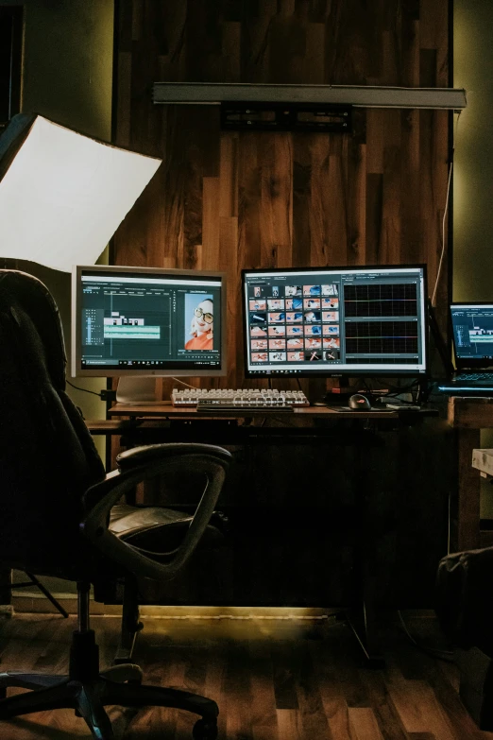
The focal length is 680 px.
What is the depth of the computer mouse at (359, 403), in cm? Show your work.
Endpoints: (347, 403), (370, 403)
Actual size ≈ 8.1 cm
Size in pixels = 370 - 347 = 23 px
Depth = focal length * actual size / size in pixels = 680 * 8.1 / 23 = 239.5 cm
